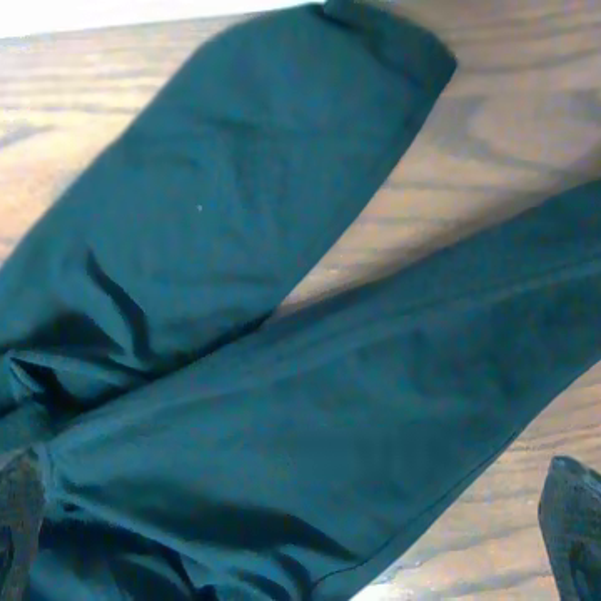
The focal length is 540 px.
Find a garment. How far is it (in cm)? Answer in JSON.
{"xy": [257, 448], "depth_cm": 31.0}
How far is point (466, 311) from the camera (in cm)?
29.2
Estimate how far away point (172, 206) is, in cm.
32.5
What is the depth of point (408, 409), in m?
0.30
